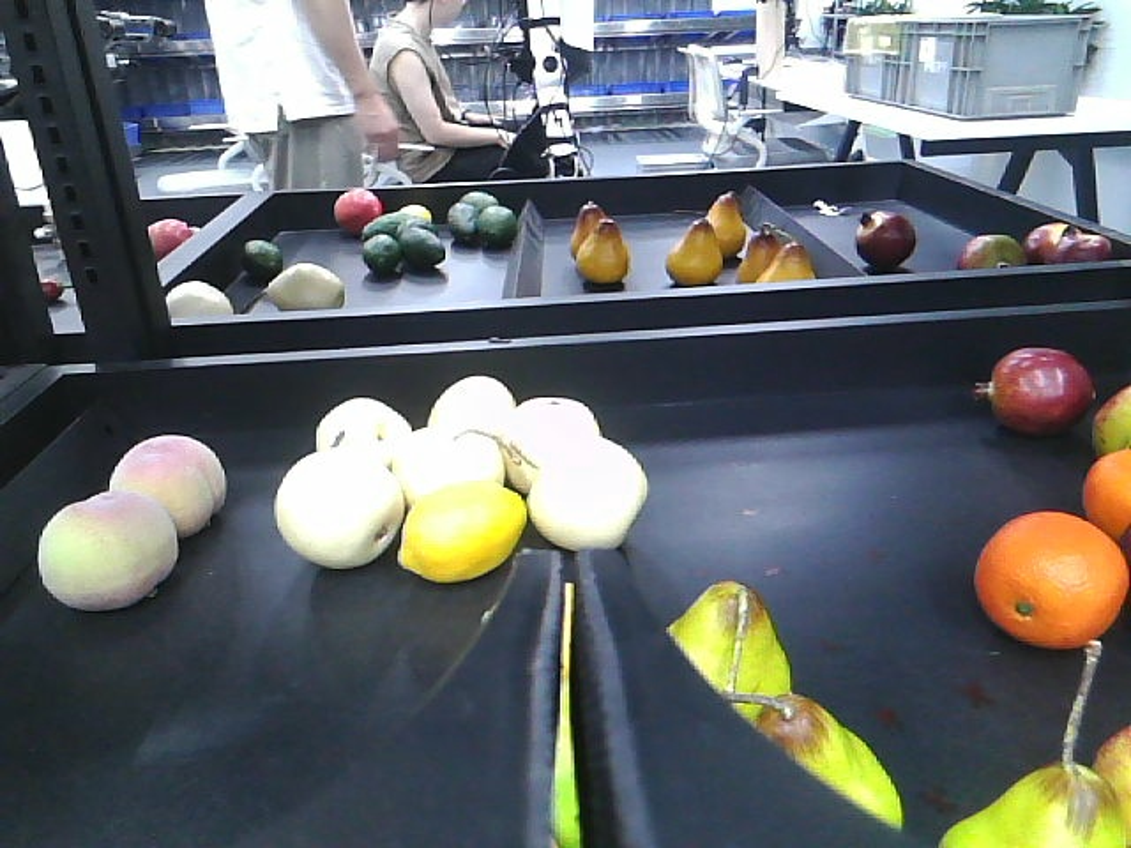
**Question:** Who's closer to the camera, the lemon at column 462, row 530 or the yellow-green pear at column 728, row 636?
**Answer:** yellow-green pear

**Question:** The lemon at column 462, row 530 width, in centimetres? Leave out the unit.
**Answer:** 8.1

